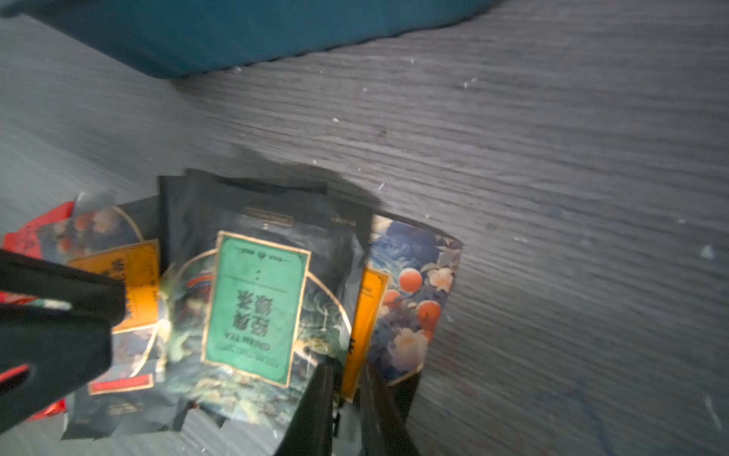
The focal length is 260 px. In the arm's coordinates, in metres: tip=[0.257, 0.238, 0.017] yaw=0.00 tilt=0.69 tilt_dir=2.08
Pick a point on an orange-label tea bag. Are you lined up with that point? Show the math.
Orange-label tea bag: pixel (369, 301)
Going straight down, the gripper lands at: (355, 375)
Gap right in the image ≈ 0.008 m
Gap up in the image ≈ 0.026 m
Image right, in the arm's axes = (cos(yaw), sin(yaw)) = (cos(0.00), sin(0.00)) = (1.000, 0.000)
Image up, in the arm's axes = (-sin(yaw), cos(yaw)) = (0.000, 1.000)
Move = gap right * image right + gap up * image up = 0.008 * (1.000, 0.000) + 0.026 * (0.000, 1.000) = (0.008, 0.026) m
Goal = tip + move = (0.257, 0.238) + (0.008, 0.026) = (0.265, 0.264) m
Distance to move = sqrt(0.008^2 + 0.026^2) = 0.027 m
Lined up (within 0.02 m)? 0.027 >= 0.02, so no
